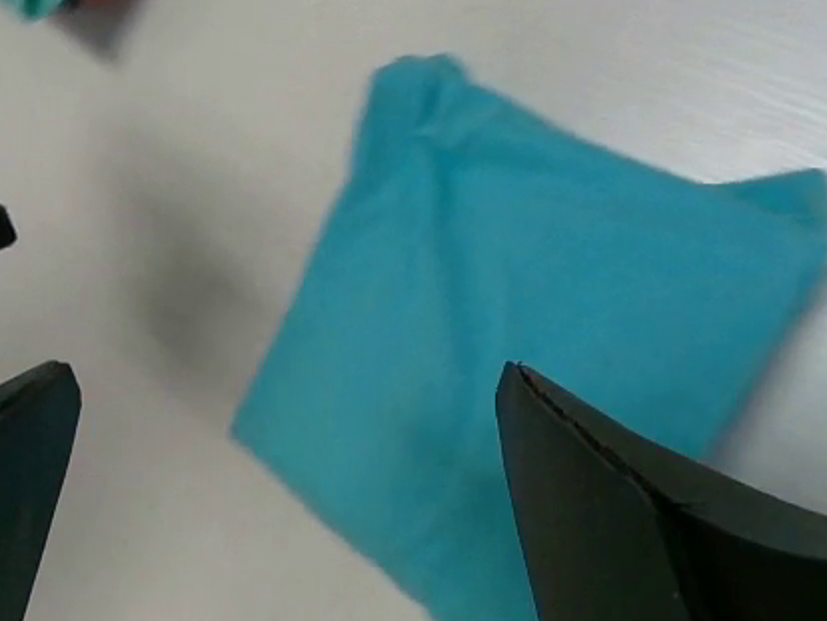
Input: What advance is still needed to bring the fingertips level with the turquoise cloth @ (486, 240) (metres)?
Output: 0.137
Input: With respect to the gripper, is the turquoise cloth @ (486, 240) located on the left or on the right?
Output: right
